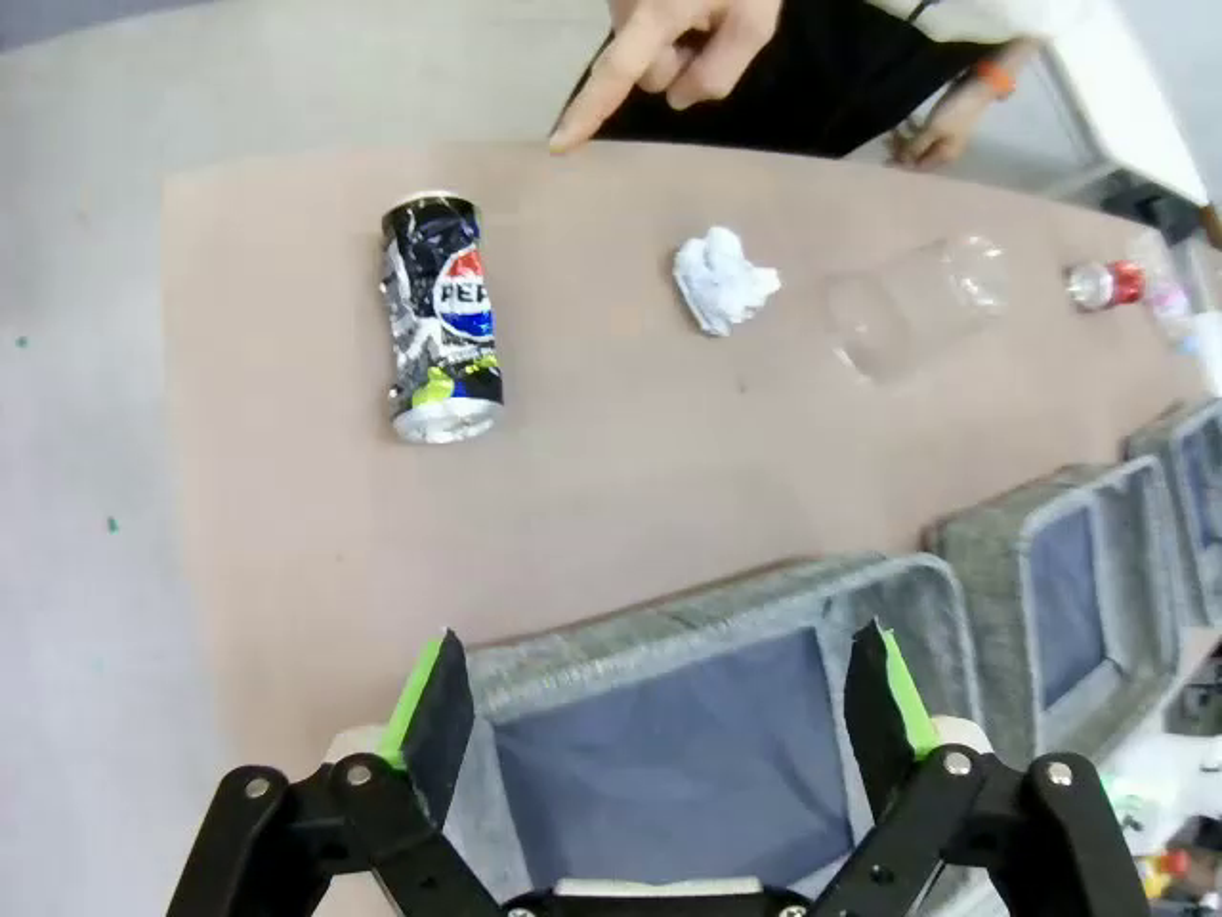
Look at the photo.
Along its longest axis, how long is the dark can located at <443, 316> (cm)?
About 12.3 centimetres.

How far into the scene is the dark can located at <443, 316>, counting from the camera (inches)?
Maybe 12.1 inches.

